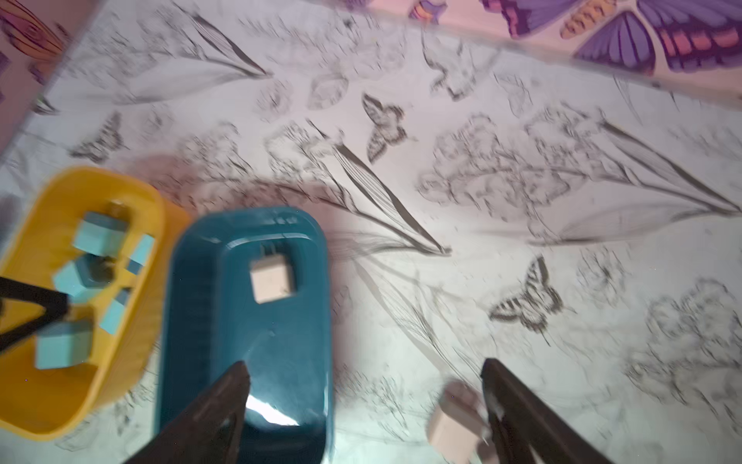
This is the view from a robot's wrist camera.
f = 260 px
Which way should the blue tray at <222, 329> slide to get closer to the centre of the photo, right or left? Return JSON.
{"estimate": "right"}
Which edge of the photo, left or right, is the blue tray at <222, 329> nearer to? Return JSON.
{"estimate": "left"}
